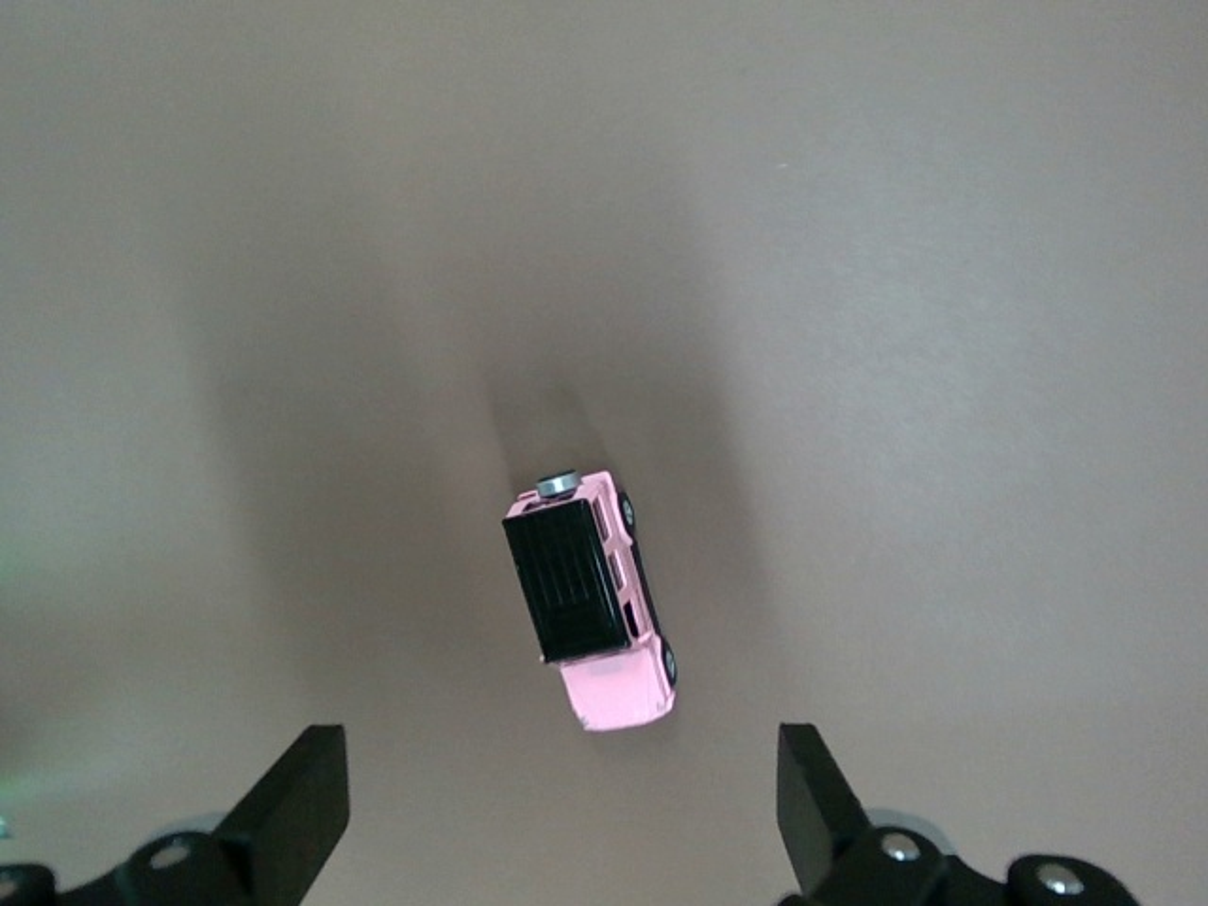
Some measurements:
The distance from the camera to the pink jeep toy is 324 mm.
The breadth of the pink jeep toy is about 59 mm.
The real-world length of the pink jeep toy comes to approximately 127 mm.
